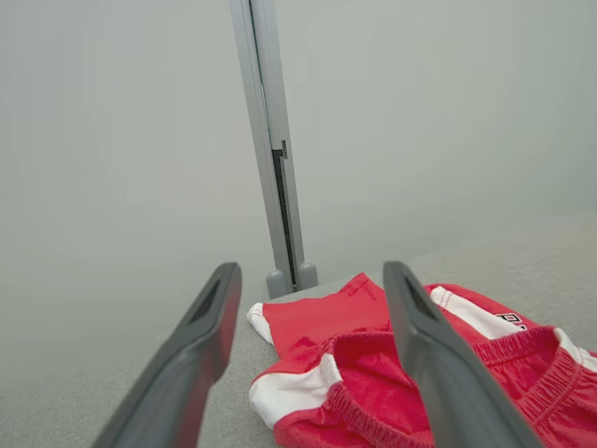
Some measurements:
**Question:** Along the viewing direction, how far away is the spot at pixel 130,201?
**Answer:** 0.622 metres

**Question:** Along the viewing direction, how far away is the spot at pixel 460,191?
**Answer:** 0.837 metres

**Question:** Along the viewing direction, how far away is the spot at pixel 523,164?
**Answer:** 0.869 metres

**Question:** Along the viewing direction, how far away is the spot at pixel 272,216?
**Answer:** 0.719 metres

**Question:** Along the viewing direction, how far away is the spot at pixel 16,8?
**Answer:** 0.501 metres

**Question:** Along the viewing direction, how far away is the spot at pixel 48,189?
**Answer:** 0.578 metres

